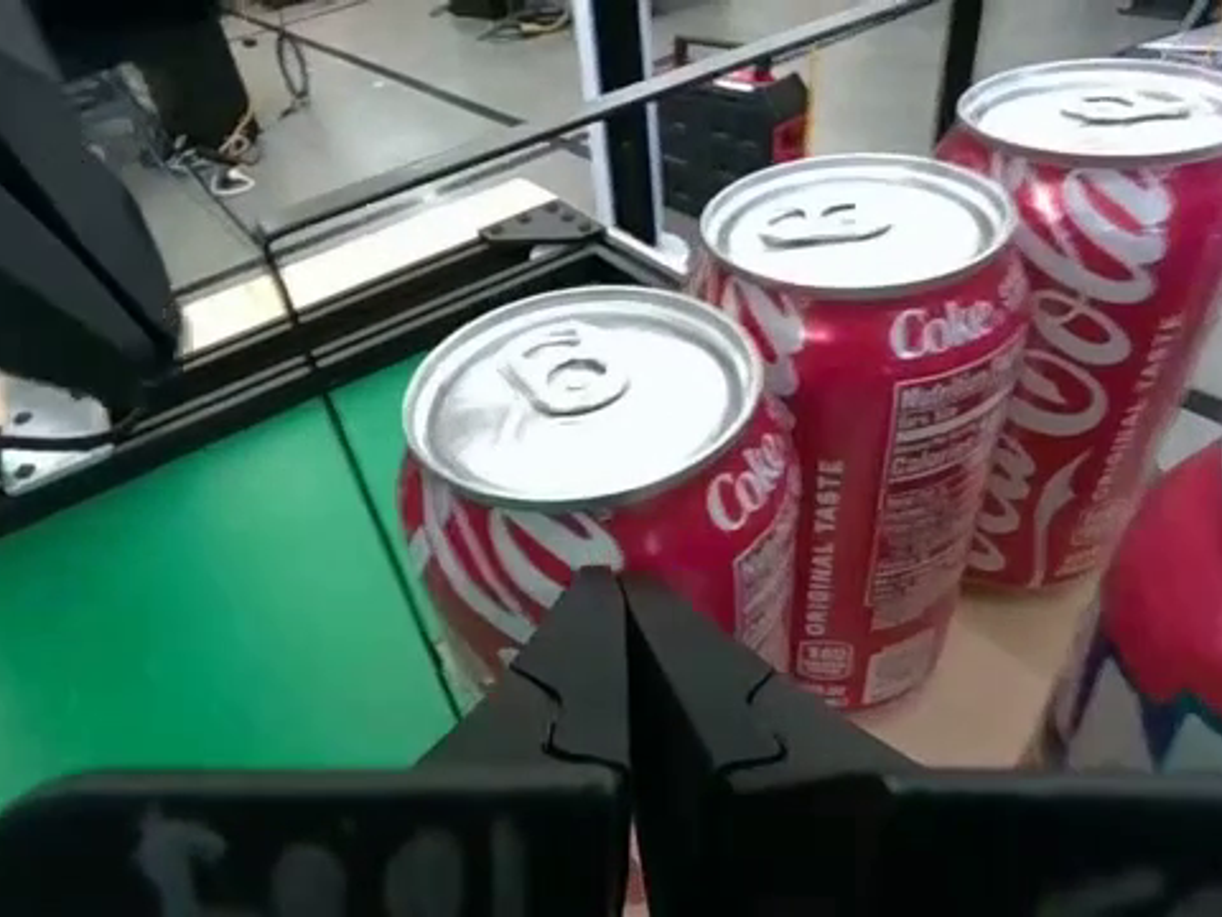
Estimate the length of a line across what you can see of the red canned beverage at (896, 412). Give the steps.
Actual span ≈ 10.5 cm
Edge pixels: (827, 157), (951, 612)
Span in the image = √((951 - 827)² + (612 - 157)²) = 472 px
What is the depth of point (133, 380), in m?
0.12
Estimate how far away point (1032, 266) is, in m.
0.17
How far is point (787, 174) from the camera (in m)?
0.17
